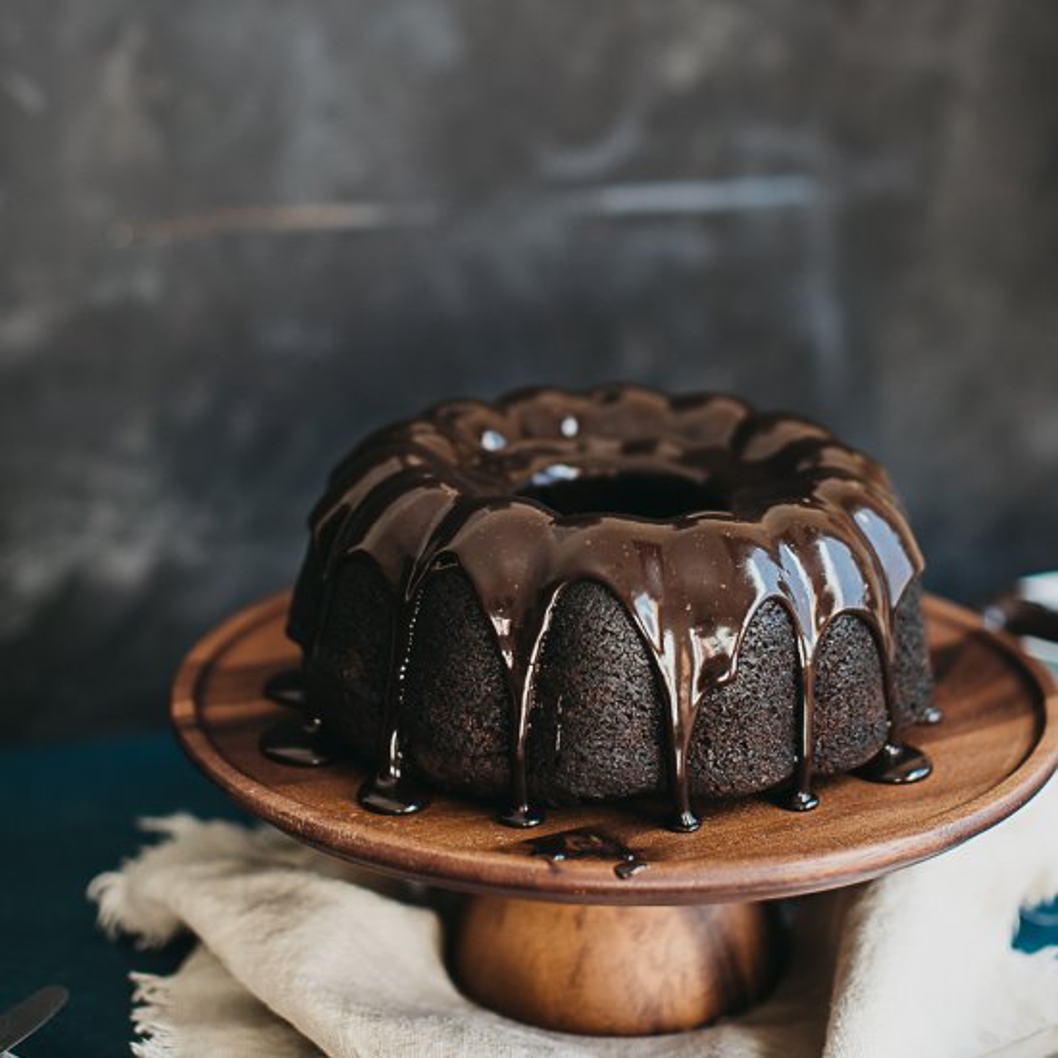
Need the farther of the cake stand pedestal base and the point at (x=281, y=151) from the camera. The point at (x=281, y=151).
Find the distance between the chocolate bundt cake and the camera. 84.2 cm.
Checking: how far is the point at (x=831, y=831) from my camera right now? 83.0 cm.
